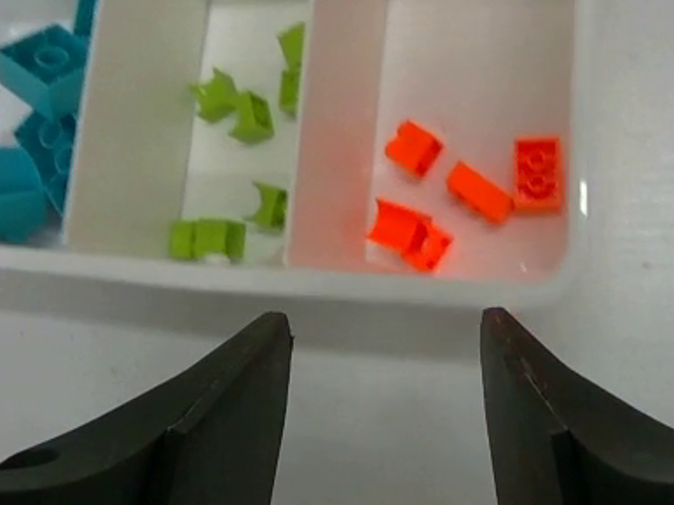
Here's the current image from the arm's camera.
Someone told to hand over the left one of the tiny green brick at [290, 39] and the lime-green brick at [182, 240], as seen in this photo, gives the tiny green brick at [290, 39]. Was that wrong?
yes
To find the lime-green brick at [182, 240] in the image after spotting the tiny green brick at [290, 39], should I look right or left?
left
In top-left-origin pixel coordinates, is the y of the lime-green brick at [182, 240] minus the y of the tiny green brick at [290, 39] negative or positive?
positive
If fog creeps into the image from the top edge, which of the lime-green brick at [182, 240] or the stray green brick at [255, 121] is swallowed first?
the stray green brick
